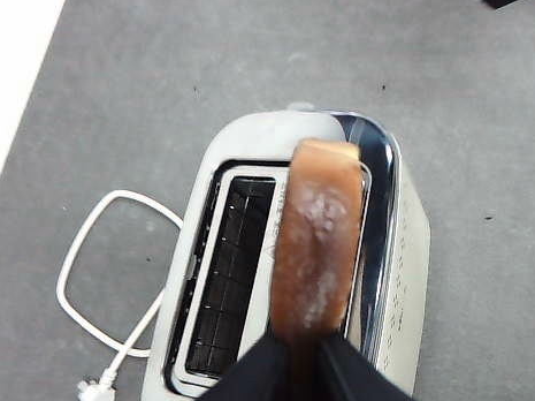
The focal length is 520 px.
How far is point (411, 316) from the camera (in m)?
0.409
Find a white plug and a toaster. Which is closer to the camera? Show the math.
White plug: at (94, 394), depth ~ 55.1 cm
Toaster: at (213, 316), depth ~ 37.5 cm
Depths: 37.5 < 55.1
Closer: toaster
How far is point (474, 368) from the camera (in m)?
0.453
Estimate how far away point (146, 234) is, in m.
0.624
